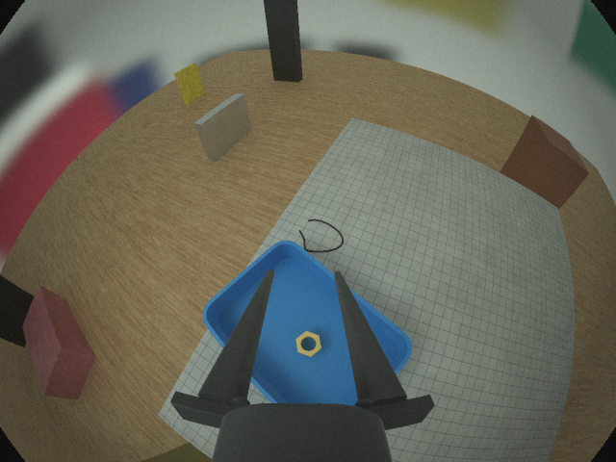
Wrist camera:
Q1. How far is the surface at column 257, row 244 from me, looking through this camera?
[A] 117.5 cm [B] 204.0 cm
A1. [A] 117.5 cm

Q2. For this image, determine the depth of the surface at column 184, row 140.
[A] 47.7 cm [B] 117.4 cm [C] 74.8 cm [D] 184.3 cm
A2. [D] 184.3 cm

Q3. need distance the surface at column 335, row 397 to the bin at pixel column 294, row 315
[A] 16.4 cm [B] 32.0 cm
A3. [A] 16.4 cm

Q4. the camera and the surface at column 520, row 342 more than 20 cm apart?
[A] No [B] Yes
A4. [B] Yes

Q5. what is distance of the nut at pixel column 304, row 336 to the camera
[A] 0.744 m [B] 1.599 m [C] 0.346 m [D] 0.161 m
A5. [C] 0.346 m

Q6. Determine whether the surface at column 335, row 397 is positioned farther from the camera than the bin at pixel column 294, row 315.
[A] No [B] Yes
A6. [A] No

